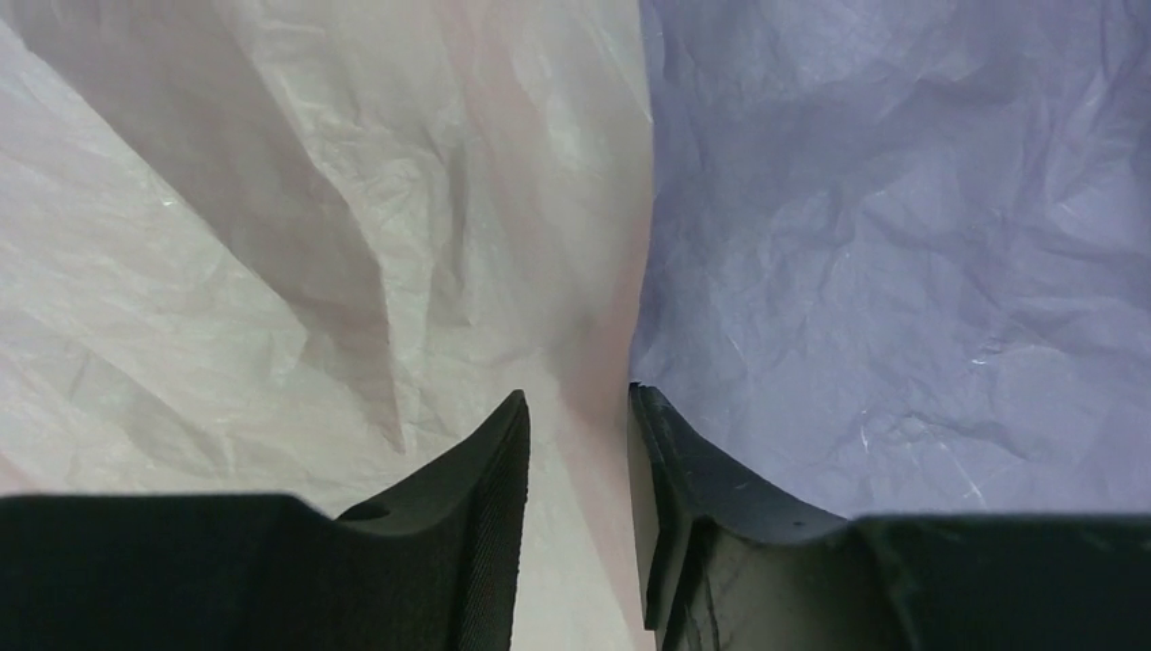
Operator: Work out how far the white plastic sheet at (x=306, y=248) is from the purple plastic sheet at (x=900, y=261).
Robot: Around 164 millimeters.
